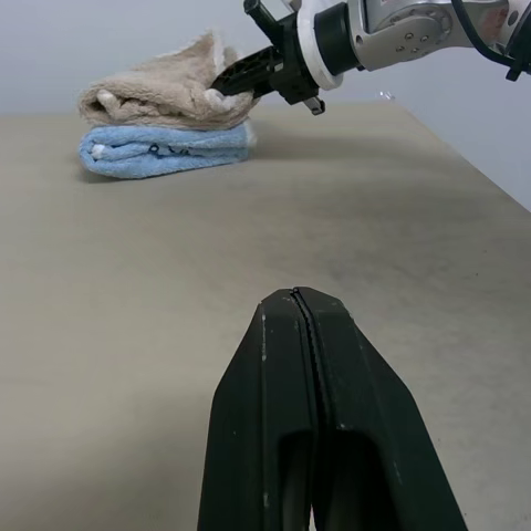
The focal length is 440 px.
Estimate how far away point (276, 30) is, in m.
0.342
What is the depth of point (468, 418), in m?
0.156
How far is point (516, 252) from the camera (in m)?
0.243
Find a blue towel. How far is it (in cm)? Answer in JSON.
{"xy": [123, 152], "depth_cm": 35.9}
